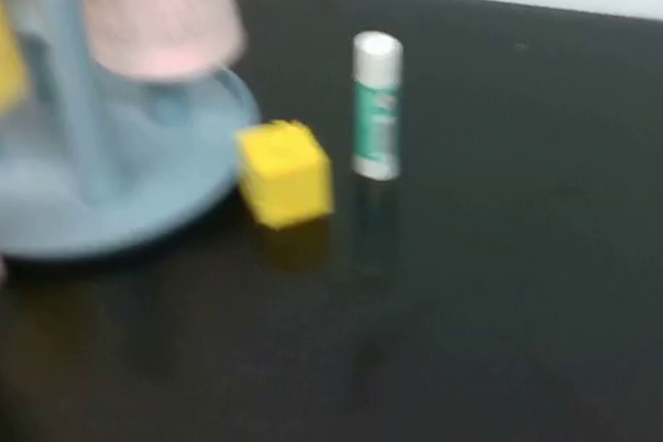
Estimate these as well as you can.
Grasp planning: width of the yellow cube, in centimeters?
3.9
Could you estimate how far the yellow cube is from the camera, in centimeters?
37.2
